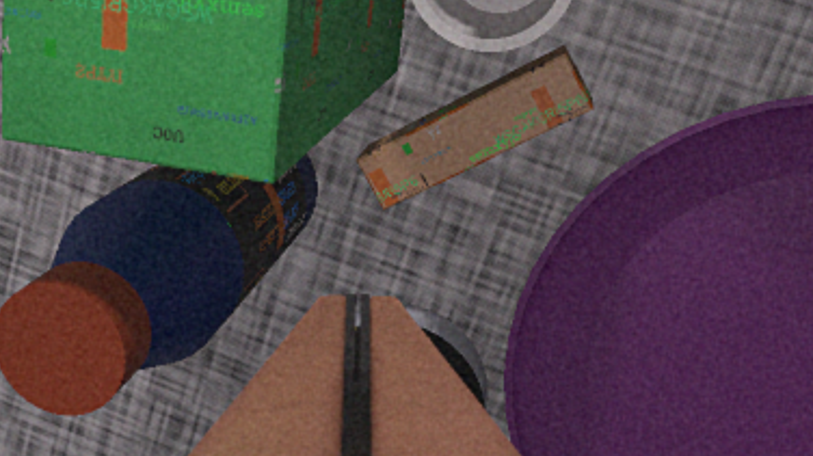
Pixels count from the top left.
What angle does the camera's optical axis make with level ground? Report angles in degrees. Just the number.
70

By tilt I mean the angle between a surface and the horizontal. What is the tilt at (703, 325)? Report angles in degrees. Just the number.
0

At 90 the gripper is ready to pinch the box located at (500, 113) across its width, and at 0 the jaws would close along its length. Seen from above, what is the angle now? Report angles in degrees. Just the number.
30

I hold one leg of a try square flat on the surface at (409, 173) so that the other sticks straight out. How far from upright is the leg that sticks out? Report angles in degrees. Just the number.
0

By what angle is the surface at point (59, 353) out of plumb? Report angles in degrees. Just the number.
90

